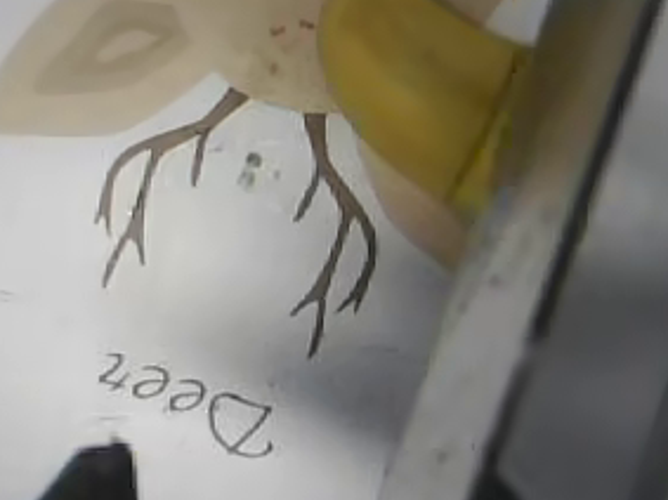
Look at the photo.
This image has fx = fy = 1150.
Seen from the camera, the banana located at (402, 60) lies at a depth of 24.4 cm.
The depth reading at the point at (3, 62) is 27.4 cm.
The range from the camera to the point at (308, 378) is 27.6 cm.
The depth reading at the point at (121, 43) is 27.3 cm.
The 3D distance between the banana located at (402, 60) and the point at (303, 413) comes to 8.8 cm.
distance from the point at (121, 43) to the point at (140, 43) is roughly 0.5 cm
